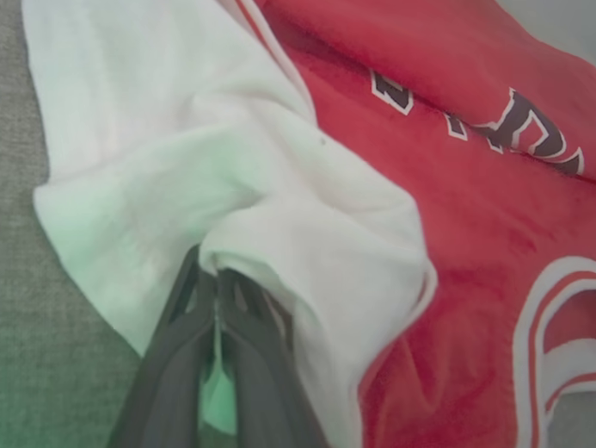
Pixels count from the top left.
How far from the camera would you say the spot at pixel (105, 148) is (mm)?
90 mm or so.
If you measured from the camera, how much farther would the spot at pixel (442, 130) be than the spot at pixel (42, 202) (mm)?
by 99 mm
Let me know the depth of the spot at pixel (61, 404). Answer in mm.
79 mm.
